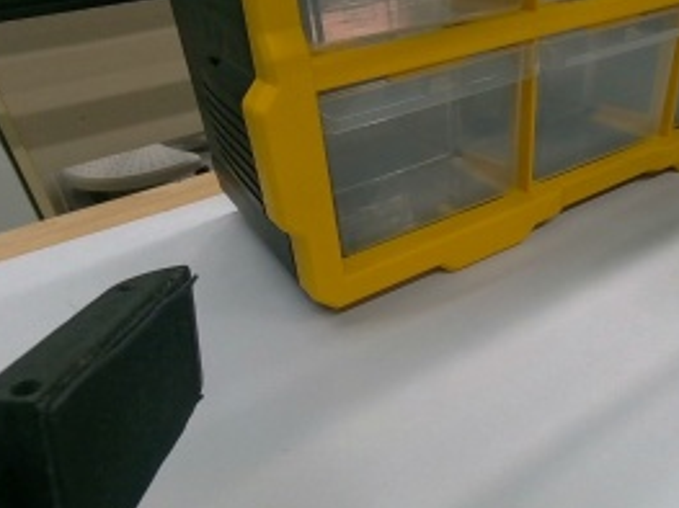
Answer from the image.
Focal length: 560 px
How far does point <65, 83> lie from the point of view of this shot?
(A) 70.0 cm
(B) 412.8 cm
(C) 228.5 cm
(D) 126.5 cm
(D) 126.5 cm
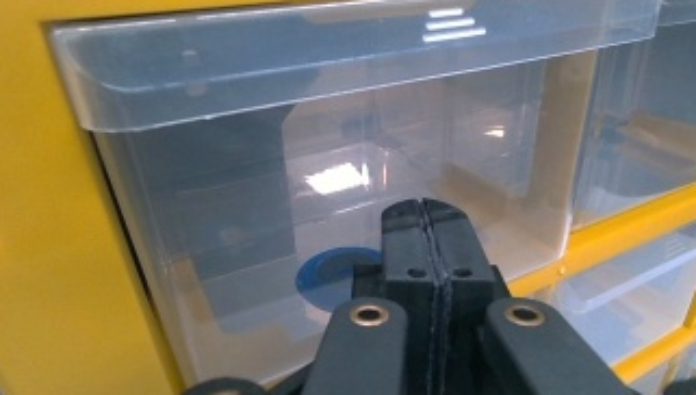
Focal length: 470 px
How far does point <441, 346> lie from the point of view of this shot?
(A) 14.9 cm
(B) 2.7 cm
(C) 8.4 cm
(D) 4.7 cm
(C) 8.4 cm
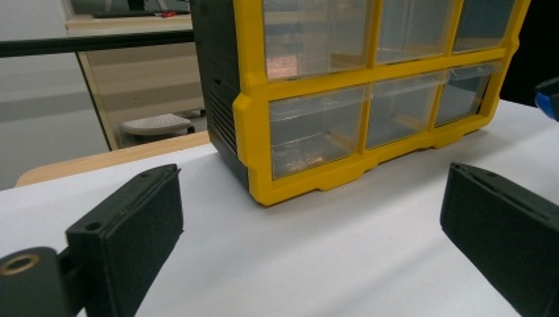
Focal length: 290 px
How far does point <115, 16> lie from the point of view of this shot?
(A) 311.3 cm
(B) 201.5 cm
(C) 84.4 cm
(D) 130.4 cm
(D) 130.4 cm
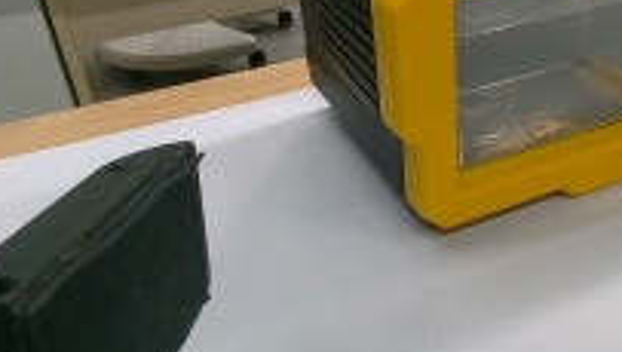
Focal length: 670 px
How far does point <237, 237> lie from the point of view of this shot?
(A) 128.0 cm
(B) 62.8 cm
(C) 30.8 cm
(C) 30.8 cm
